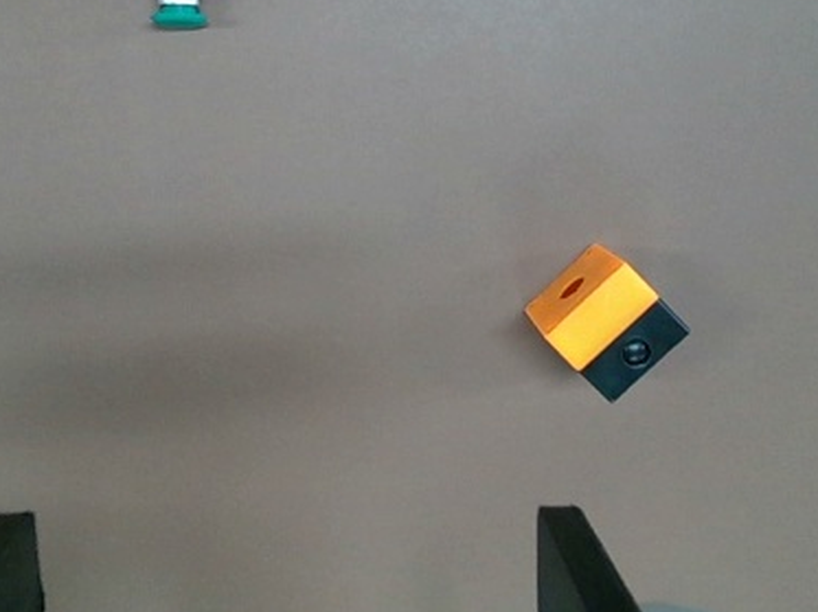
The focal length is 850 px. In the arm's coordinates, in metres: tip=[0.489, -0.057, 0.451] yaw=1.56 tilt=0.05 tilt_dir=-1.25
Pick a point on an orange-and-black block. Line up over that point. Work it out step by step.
Orange-and-black block: at (599, 314)
Spot straight below the gripper: (352, 213)
Gap right in the picture ≈ 0.162 m
Gap up in the picture ≈ -0.057 m
Picture right, in the arm's axes = (cos(yaw), sin(yaw)) = (cos(1.56), sin(1.56)) = (0.011, 1.000)
Picture up, in the arm's axes = (-sin(yaw), cos(yaw)) = (-1.000, 0.011)
Move = gap right * picture right + gap up * picture up = 0.162 * (0.011, 1.000) + (-0.057) * (-1.000, 0.011) = (0.059, 0.161) m
Target = tip + move = (0.489, -0.057) + (0.059, 0.161) = (0.548, 0.104) m
Length of the move = sqrt(0.059^2 + 0.161^2) = 0.171 m
Lined up before moving (within 0.02 m)? 0.171 >= 0.02, so no
